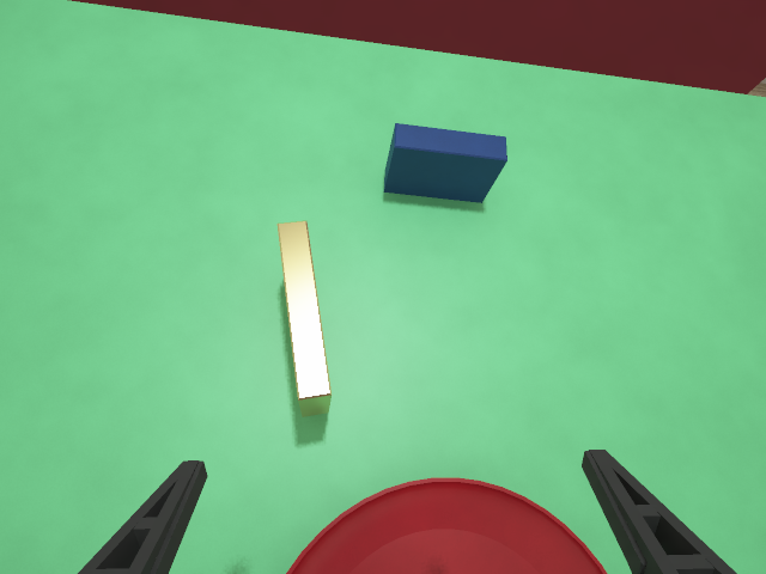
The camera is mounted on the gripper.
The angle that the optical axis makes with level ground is 68°.
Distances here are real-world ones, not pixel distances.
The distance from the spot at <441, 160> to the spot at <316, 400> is 0.16 metres.
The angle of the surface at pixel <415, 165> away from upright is 0°.
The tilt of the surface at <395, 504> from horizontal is 26°.
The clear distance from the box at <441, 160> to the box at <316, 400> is 0.08 metres.
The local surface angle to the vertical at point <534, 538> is 70°.
